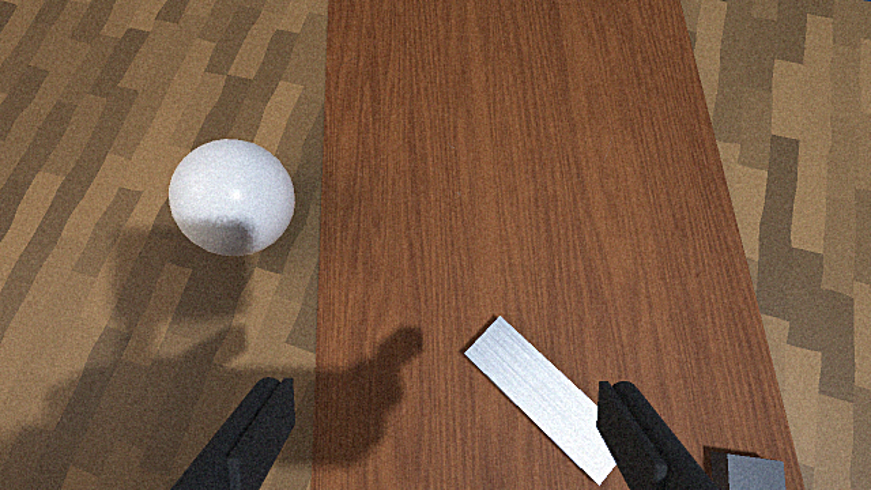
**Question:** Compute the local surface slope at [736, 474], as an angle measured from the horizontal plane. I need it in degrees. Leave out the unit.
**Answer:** 0

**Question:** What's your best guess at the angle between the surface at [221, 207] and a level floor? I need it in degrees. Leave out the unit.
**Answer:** 35

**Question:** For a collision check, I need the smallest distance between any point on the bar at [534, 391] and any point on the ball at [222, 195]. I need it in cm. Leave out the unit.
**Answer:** 12.5

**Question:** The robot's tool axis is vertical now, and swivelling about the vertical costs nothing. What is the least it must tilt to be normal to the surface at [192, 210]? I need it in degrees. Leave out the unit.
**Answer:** 38

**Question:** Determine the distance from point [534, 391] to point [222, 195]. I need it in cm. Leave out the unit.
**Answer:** 19.4

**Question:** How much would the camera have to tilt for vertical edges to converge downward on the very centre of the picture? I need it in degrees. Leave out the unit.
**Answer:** 18

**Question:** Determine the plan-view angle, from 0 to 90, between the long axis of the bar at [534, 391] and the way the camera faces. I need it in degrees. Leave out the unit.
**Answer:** 41

